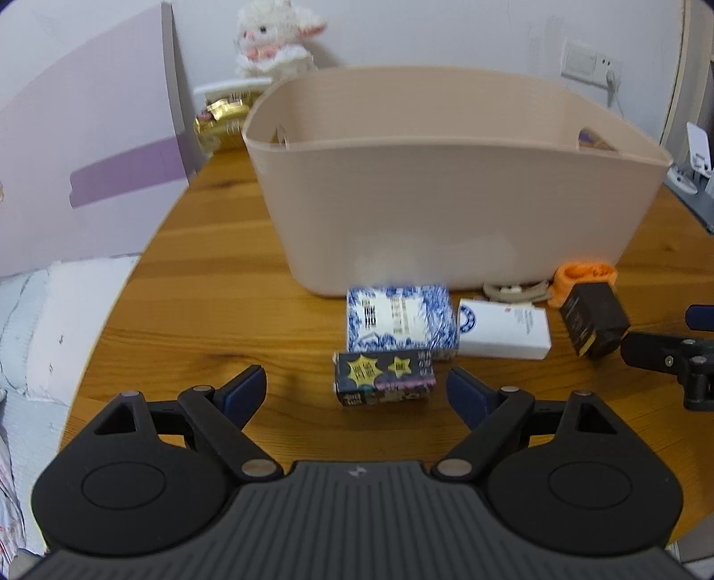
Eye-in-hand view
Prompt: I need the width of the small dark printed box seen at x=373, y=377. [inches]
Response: About 1.1 inches, judging by the image.

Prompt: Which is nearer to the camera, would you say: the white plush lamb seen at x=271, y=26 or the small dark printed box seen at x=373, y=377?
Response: The small dark printed box, by the look of it.

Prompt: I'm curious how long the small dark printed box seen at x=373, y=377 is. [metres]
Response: Somewhere around 0.051 metres.

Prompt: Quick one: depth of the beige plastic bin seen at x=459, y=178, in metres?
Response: 0.147 metres, roughly.

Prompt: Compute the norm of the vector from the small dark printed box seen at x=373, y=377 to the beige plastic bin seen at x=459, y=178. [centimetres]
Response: Best guess: 10.7 centimetres.

